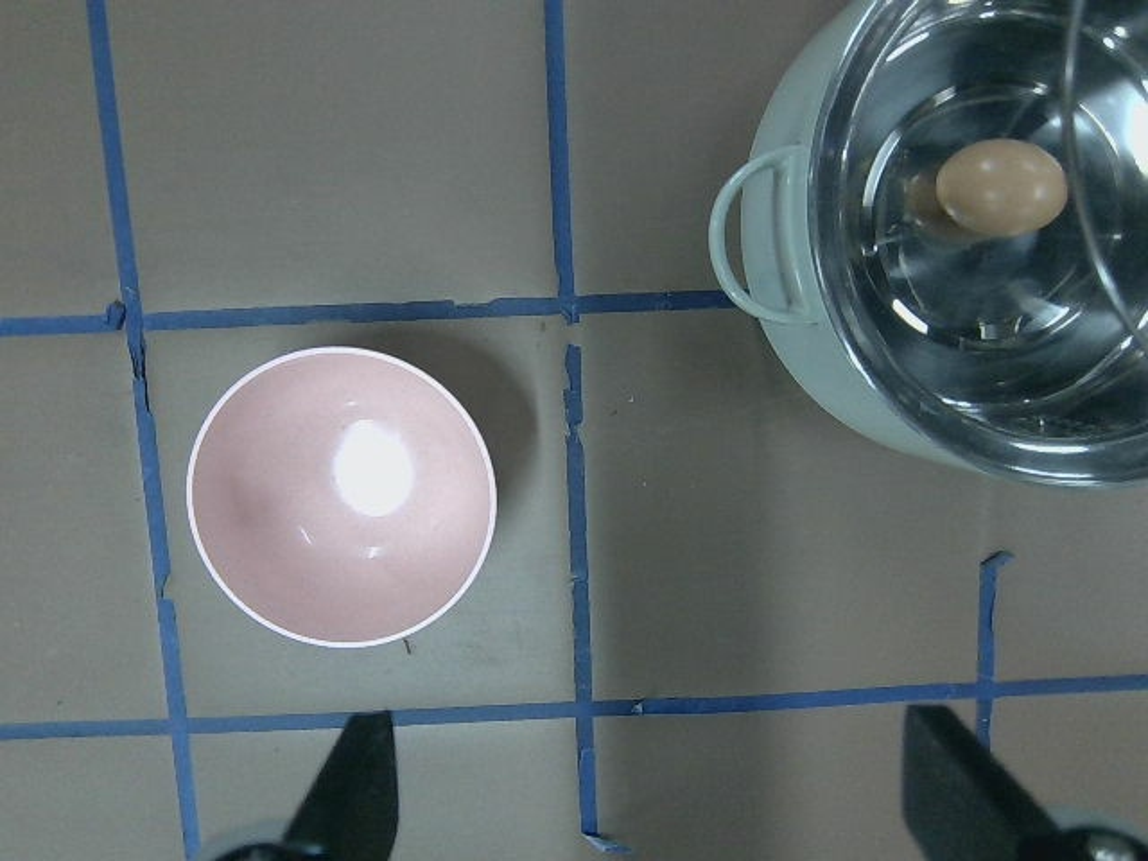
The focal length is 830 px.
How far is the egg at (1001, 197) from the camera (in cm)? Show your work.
Physical span ≈ 3.7 cm
Opposite edges: (1001, 139), (1001, 237)
Span in the image = 237 - 139 = 98 px
Distance = focal length · physical span / span in the image = 830 · 3.7 / 98 = 31.3 cm
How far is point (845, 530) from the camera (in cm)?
48.1
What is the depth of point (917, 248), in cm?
41.6
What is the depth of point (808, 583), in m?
0.48
